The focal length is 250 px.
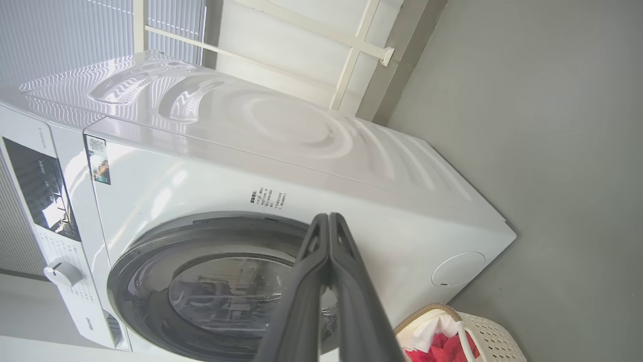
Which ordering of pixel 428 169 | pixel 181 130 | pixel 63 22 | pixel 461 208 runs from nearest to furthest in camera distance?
pixel 181 130, pixel 461 208, pixel 428 169, pixel 63 22

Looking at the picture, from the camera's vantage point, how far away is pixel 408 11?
3.446 feet

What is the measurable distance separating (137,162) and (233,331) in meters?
0.47

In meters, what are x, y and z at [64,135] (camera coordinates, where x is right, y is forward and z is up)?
(-0.320, 0.293, 0.082)

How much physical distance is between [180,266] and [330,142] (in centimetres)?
36.9

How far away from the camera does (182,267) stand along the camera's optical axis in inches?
17.33

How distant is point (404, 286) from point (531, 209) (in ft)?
0.97

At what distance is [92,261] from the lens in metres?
0.41

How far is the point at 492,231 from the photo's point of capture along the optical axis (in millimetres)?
449

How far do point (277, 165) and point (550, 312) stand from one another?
1.711ft

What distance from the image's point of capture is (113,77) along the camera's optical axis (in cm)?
43.1

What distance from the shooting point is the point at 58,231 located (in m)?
0.37

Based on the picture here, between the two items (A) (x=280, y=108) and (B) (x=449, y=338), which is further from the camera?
(A) (x=280, y=108)

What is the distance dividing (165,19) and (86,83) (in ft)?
3.09

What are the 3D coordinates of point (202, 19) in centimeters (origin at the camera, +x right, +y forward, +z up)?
(-52.2, 106.2, 80.1)

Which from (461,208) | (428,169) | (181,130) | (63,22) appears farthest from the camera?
(63,22)

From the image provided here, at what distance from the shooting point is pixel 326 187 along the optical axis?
1.204 ft

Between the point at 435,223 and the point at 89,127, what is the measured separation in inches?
20.44

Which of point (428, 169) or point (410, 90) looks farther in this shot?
point (410, 90)

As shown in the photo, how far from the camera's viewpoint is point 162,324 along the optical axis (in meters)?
0.50

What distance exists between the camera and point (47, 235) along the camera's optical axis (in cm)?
37.9

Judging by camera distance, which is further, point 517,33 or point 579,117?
point 517,33

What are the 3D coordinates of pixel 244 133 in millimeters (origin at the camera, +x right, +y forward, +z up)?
(-130, 419, 115)
